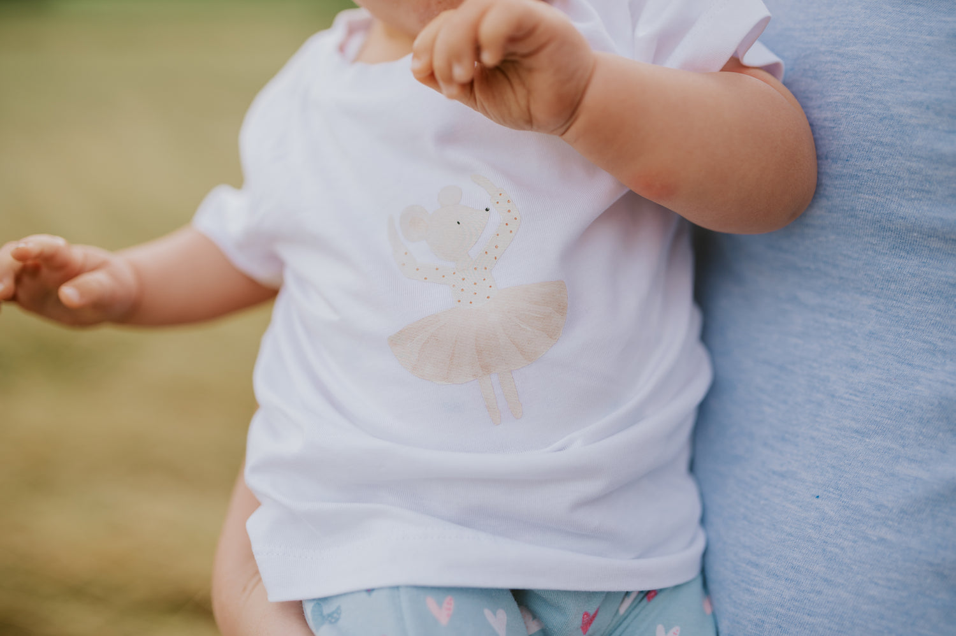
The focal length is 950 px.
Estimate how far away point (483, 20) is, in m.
0.37
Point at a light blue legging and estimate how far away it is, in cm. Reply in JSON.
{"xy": [512, 611], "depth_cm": 45.3}
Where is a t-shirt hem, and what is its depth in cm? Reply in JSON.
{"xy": [464, 568], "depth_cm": 43.7}
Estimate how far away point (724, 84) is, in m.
0.43
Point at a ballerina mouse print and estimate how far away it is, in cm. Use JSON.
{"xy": [474, 297], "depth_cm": 46.9}
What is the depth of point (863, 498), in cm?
44.5
